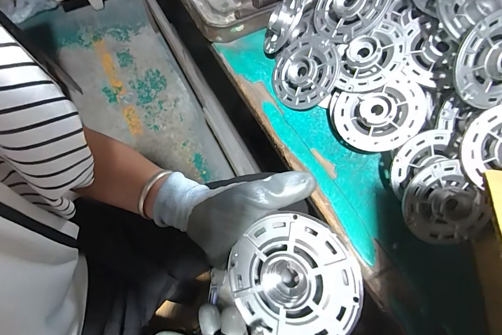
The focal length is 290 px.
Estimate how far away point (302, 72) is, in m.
0.445
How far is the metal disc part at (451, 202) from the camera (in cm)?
36.7
